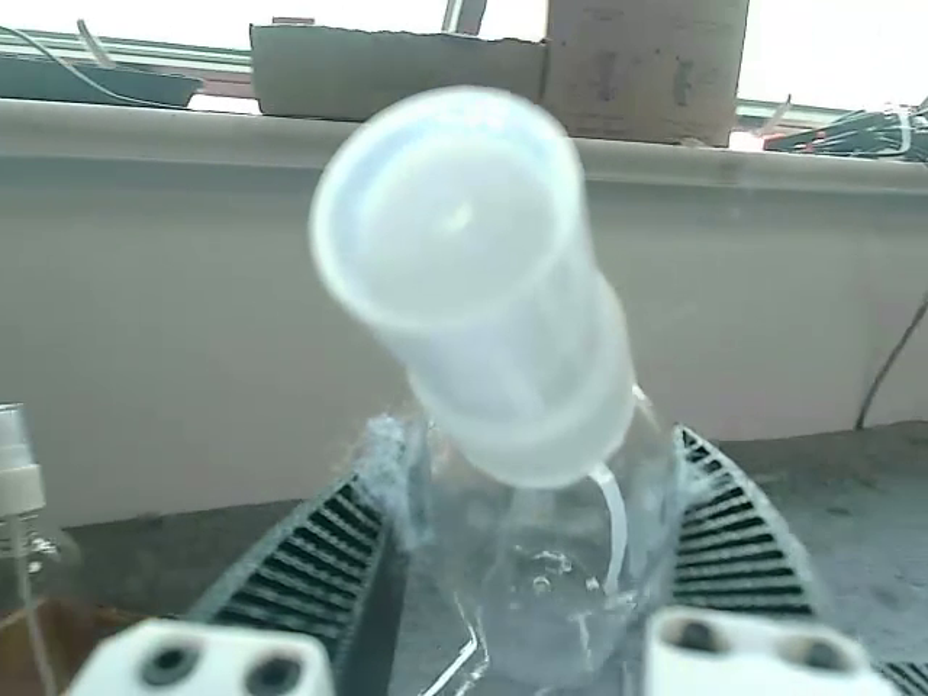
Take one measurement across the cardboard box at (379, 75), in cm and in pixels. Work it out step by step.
True span ≈ 18.0 cm
Endpoints: (253, 68), (541, 86)
Apparent span = √((541 − 253)² + (86 − 68)²) = 289 px
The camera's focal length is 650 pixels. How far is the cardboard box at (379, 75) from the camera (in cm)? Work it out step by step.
Distance from the camera = focal length × true span / apparent span = 650 × 18.0 / 289 = 40.5 cm
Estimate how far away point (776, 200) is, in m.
0.564
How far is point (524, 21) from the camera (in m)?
0.542
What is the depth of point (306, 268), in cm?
45.0
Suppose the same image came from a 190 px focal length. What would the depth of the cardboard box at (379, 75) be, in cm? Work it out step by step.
Distance from the camera = focal length × true span / apparent span = 190 × 18.0 / 289 = 11.8 cm
